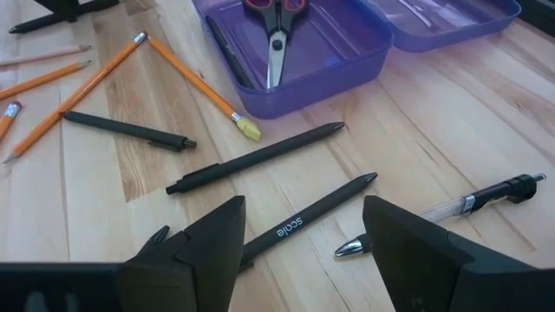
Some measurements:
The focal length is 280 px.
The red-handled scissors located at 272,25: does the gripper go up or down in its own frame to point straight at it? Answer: up
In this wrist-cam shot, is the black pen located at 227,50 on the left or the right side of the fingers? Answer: left
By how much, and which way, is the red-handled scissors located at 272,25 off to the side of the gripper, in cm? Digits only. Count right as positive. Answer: -1.9
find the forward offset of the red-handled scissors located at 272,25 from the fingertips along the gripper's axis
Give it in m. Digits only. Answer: 0.228
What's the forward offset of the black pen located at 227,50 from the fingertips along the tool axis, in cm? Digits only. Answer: 20.4
